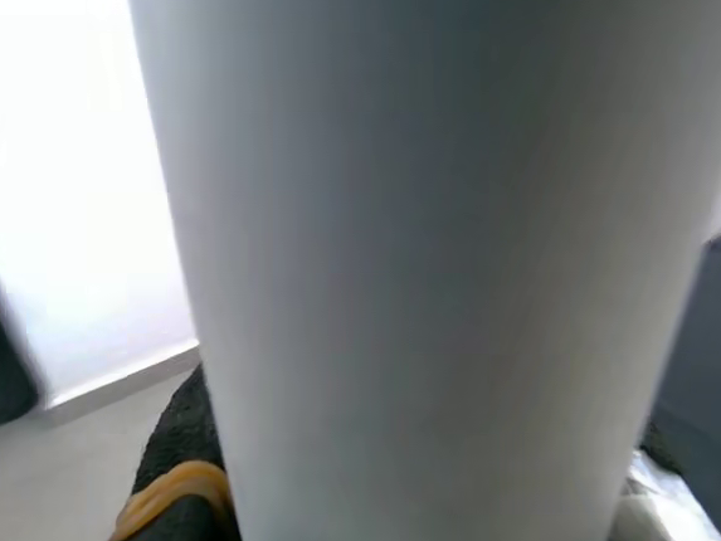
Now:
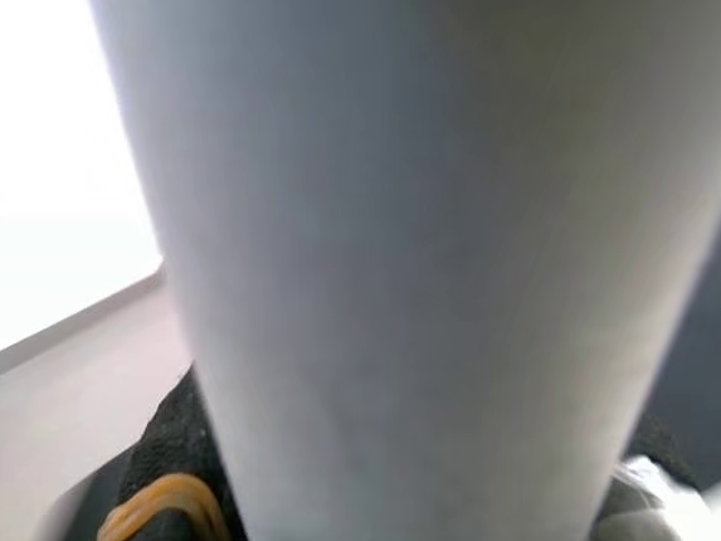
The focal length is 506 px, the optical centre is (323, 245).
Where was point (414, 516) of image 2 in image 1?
out of view
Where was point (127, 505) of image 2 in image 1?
on the gripper
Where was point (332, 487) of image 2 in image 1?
out of view
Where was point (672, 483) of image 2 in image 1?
on the gripper
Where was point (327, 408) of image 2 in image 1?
out of view
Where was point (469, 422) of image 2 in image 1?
out of view
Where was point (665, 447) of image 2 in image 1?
on the gripper
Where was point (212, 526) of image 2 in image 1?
on the gripper
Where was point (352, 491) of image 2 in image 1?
out of view
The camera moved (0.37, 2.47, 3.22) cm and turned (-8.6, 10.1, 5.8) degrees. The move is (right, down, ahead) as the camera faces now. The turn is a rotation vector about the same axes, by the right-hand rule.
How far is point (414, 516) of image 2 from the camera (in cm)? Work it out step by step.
Same point in image 1: out of view, so can't triangulate
Depth by eye ≈ 6.1 cm
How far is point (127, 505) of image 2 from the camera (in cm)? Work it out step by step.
Same point in image 1: it moves with the camera, so can't triangulate
Depth by eye ≈ 6.1 cm
